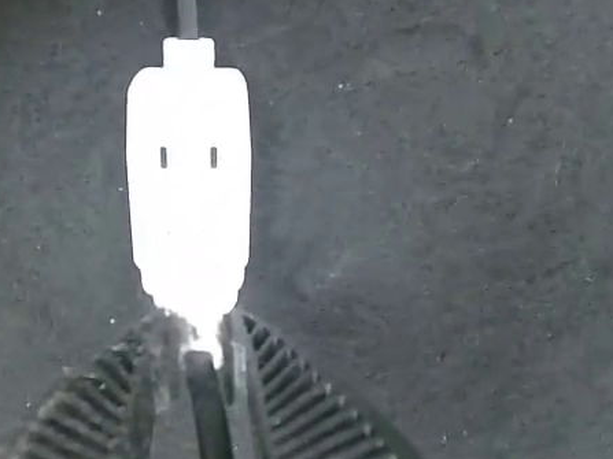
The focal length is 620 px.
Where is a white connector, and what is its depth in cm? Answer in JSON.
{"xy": [188, 130], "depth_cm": 13.8}
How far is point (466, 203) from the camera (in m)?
0.174
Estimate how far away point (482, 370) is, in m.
0.199
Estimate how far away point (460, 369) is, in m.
0.199
